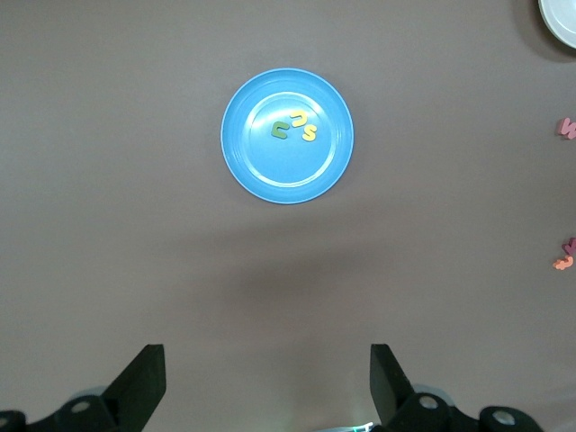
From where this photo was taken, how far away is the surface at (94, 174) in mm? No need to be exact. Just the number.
544
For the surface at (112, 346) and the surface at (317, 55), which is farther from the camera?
surface at (112, 346)
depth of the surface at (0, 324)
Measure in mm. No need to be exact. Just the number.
591
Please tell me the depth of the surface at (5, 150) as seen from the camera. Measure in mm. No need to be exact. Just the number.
533
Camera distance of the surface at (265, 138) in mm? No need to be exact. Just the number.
534
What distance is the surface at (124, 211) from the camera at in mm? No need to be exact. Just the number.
557
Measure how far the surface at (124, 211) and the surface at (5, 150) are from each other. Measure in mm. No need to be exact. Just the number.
198
